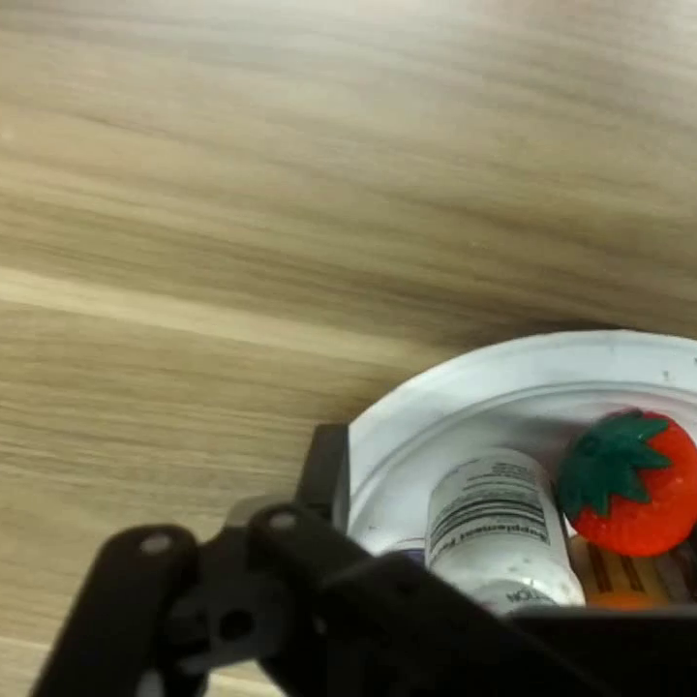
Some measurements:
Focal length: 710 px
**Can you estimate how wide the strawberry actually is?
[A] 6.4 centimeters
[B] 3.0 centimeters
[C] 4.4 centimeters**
C

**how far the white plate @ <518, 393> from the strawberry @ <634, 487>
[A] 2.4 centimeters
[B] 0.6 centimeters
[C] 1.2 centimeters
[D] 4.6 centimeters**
D

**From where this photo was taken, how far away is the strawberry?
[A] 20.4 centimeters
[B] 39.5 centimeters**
A

